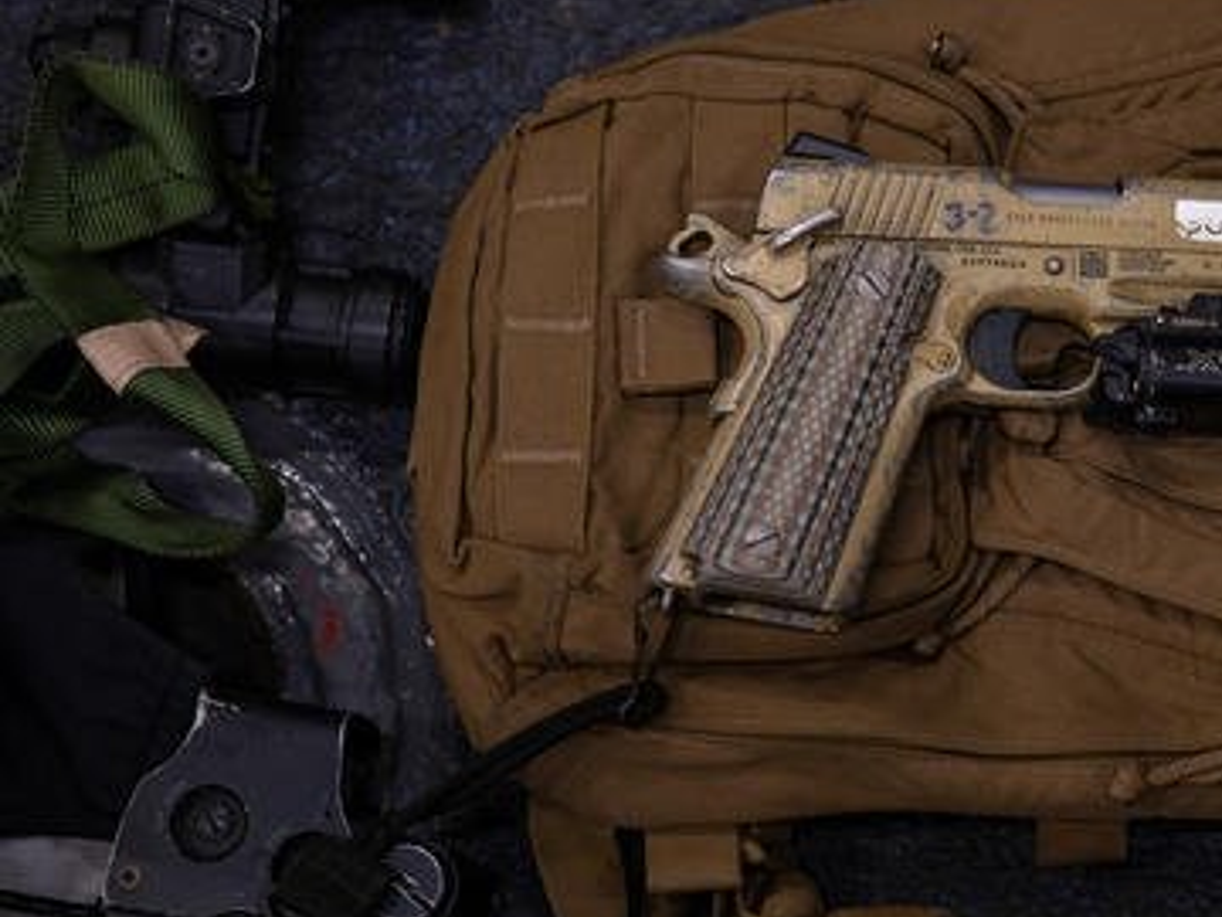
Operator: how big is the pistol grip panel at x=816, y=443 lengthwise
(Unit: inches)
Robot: The real-world length of the pistol grip panel at x=816, y=443 comes to approximately 4.1 inches.
